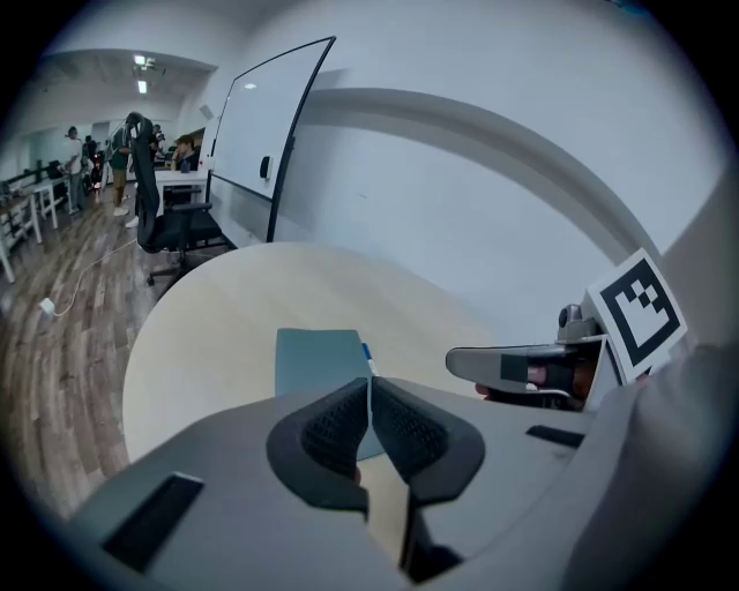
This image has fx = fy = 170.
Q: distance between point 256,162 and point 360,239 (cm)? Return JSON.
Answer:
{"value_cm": 79.9}
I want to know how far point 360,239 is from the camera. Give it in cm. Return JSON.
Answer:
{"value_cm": 102.5}
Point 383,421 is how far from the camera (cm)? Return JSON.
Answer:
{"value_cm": 9.3}
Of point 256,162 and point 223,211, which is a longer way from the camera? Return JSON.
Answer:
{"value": "point 223,211"}
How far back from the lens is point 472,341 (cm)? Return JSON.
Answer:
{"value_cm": 56.2}
